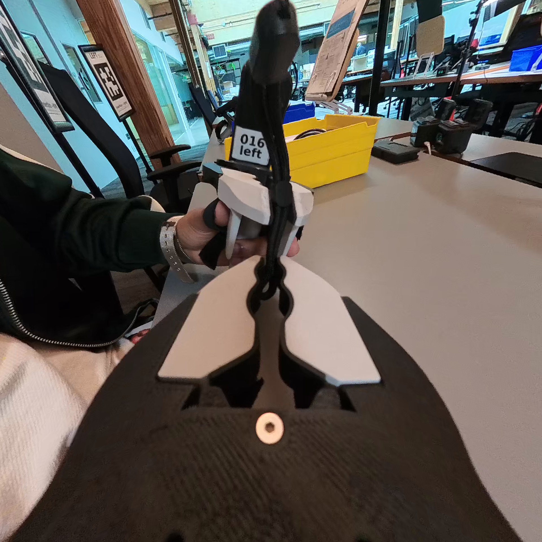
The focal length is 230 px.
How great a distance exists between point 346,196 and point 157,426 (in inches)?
18.13

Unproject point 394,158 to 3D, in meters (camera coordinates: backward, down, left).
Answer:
(-0.520, -0.257, -0.283)

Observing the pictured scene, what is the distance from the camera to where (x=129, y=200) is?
1.030 feet

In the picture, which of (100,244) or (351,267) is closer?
(351,267)

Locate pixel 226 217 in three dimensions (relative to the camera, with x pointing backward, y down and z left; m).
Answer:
(-0.171, -0.040, 0.034)

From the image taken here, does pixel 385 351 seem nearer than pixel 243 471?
No

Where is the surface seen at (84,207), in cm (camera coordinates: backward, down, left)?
(-31.7, -8.9, 25.9)

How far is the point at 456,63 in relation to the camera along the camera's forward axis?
201.6 cm

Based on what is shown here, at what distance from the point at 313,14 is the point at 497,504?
291.19 inches

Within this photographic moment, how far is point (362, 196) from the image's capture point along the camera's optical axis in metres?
0.425

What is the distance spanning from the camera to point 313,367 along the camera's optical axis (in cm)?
6.8

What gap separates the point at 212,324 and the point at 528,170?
0.600 m

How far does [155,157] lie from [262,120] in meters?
1.481

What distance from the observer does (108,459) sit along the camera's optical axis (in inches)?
1.80

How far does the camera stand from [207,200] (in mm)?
539

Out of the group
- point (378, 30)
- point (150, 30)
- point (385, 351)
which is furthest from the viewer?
point (150, 30)

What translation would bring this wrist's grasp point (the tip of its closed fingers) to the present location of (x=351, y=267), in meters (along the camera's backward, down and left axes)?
(-0.135, 0.003, -0.100)

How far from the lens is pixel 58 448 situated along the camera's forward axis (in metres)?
0.188

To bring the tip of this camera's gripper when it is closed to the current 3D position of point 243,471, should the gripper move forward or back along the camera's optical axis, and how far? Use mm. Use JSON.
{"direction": "back", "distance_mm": 101}

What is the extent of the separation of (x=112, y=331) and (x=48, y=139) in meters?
4.311

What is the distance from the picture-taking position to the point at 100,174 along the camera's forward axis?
12.645ft

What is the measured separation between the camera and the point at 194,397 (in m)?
0.061

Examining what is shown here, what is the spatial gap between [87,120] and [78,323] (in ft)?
3.190

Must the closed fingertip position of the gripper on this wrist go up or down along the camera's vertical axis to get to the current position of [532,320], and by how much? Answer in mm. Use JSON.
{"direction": "down", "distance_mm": 49}

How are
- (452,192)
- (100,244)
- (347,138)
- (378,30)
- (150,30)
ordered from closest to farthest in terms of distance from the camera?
(100,244)
(452,192)
(347,138)
(378,30)
(150,30)

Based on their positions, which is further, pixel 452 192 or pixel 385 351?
pixel 452 192

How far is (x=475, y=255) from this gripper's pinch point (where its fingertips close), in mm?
264
